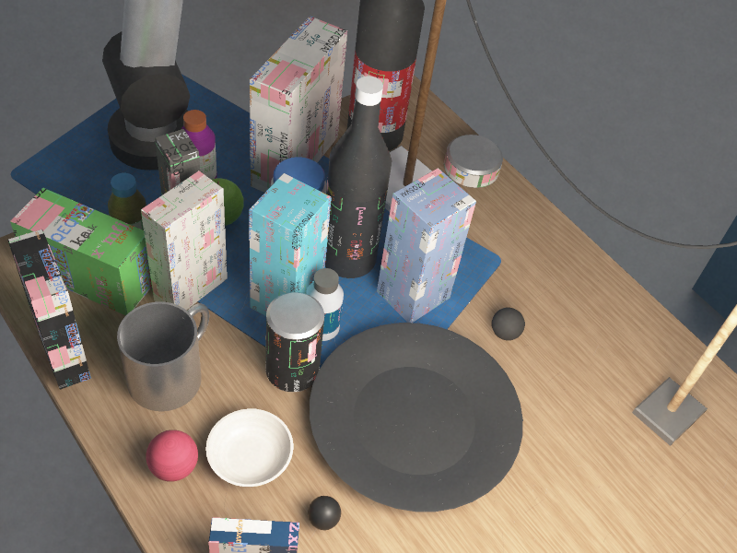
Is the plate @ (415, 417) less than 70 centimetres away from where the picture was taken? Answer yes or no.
No
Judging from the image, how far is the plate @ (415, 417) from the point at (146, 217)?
39.6 centimetres
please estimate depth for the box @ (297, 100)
118.1 centimetres
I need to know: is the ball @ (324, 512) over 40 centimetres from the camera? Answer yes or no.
Yes
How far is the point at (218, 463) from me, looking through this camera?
103.8 centimetres
